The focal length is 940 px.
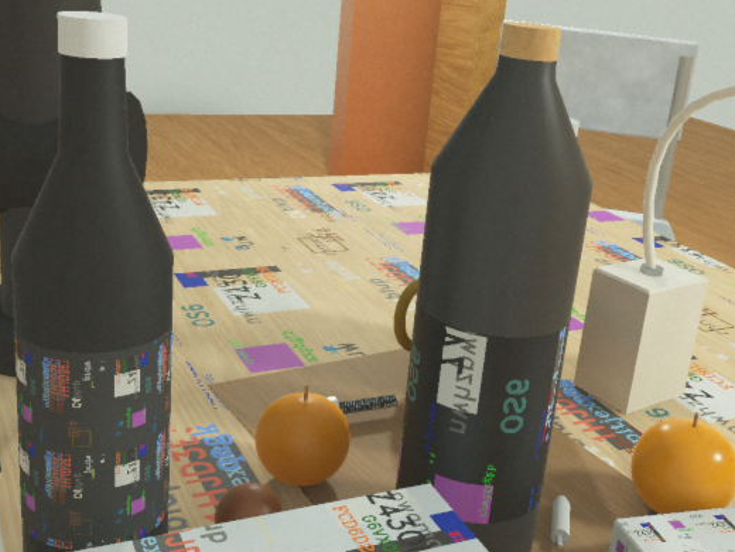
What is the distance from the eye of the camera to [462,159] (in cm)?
47.7

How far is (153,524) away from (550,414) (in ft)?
0.736

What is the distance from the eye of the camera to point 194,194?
4.051 ft

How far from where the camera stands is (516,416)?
1.668 feet

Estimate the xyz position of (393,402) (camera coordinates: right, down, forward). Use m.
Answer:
(0.020, 0.097, 0.718)

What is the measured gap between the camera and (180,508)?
0.590 m

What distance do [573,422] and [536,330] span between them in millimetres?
268

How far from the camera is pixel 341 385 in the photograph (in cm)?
76.0

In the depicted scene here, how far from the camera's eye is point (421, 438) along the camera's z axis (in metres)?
0.530

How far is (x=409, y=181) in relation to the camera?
139.6 cm

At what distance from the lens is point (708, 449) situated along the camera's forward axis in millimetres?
590

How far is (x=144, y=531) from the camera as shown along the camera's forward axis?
1.636ft

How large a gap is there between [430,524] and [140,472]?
0.149 m

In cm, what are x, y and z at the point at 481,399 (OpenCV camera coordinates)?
(6.1, 6.6, 50.3)

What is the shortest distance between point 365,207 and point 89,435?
81.6 cm

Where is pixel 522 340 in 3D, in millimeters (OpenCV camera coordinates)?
(82, 34, 492)

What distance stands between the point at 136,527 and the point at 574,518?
0.927 feet
